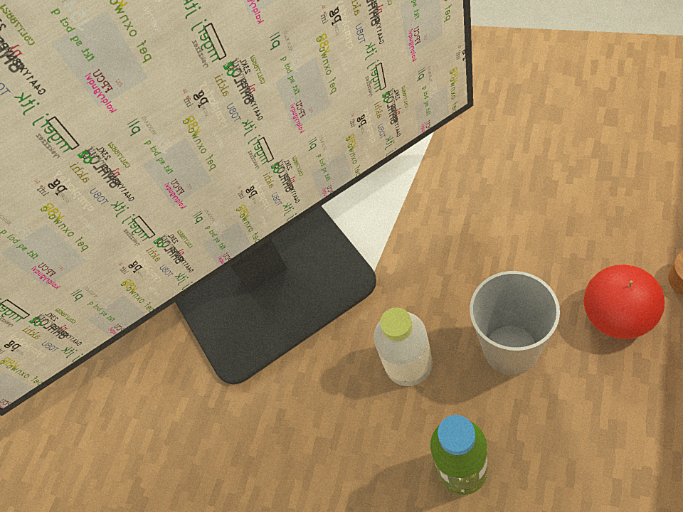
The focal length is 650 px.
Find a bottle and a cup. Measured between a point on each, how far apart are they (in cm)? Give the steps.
Bottle: at (403, 347), depth ≈ 63.6 cm
Cup: at (514, 319), depth ≈ 70.6 cm
Offset in the image plane ≈ 12.7 cm
Depth offset = 70.6 - 63.6 = 7.0 cm
Total distance = sqrt(offset in the image plane^2 + depth offset^2) = sqrt(12.7^2 + 7.0^2) = 14.5 cm
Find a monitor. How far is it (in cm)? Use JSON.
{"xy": [200, 166], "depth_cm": 59.0}
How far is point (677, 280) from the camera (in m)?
0.690
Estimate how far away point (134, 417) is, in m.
0.757
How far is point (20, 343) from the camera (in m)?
0.622
